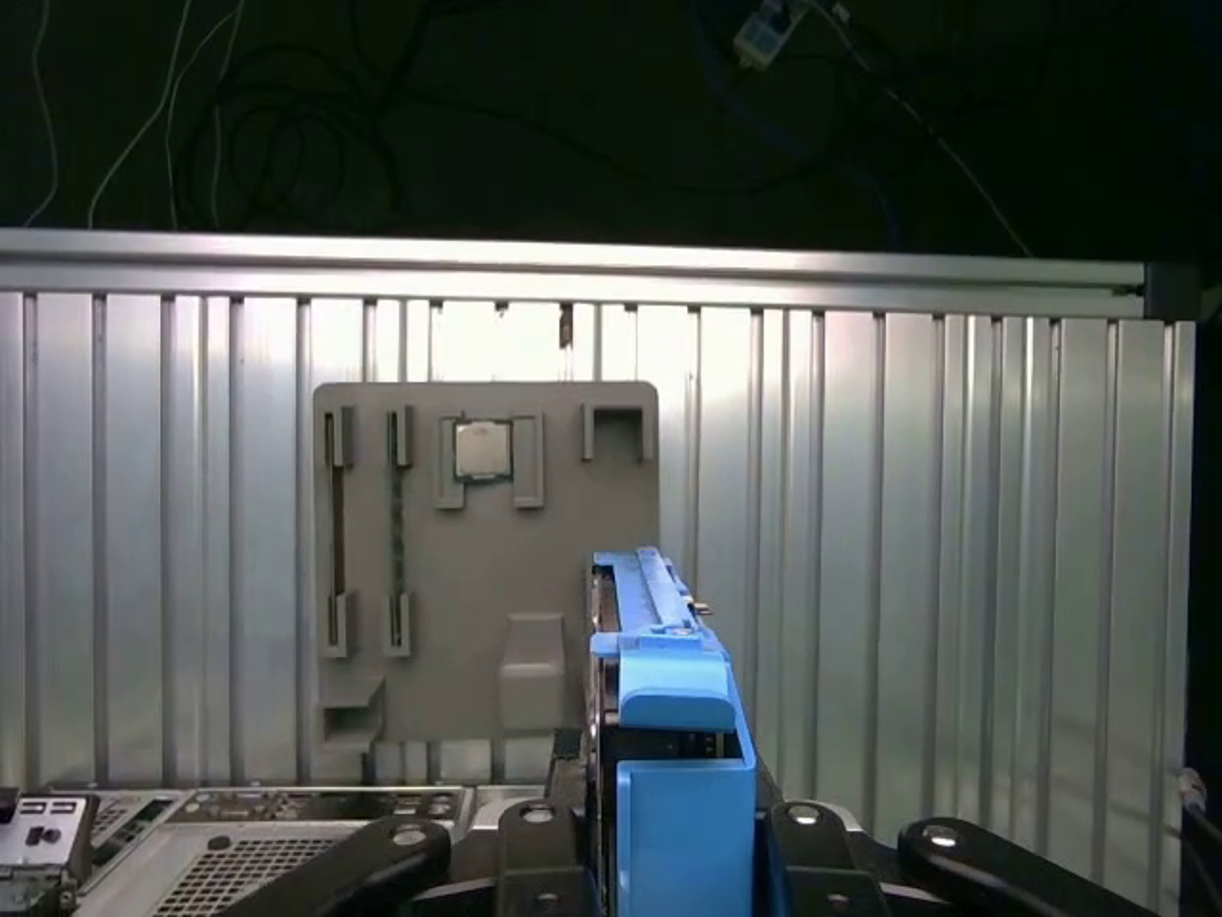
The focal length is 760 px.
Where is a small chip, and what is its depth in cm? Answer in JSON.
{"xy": [482, 447], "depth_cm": 44.6}
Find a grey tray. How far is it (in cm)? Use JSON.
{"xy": [384, 575], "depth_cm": 45.0}
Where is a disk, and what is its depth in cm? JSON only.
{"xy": [657, 747], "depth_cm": 11.7}
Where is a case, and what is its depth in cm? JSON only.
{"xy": [170, 862], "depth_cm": 36.3}
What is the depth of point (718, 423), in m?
0.472
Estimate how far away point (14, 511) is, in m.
0.441
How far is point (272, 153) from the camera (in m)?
1.247
